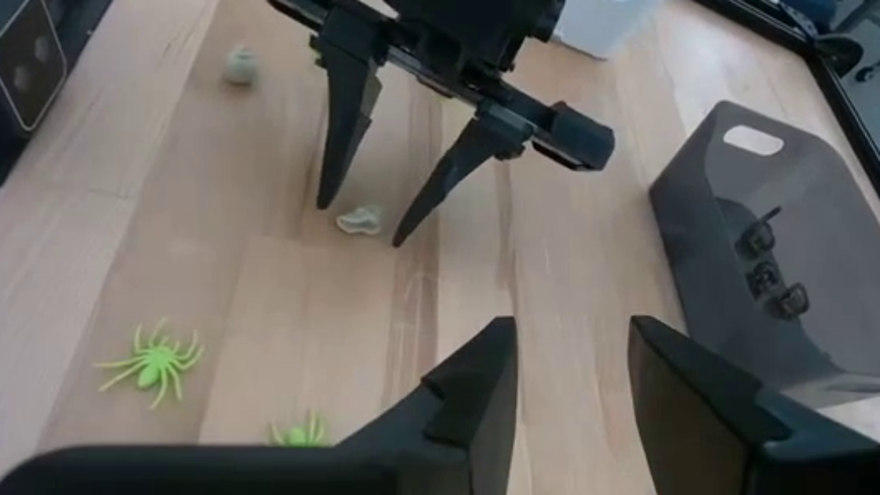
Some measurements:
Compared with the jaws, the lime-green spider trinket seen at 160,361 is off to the left.
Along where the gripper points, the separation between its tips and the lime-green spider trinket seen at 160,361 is 0.082 m.
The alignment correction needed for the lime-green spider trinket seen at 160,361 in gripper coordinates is 0.149 m left and 0.060 m down.
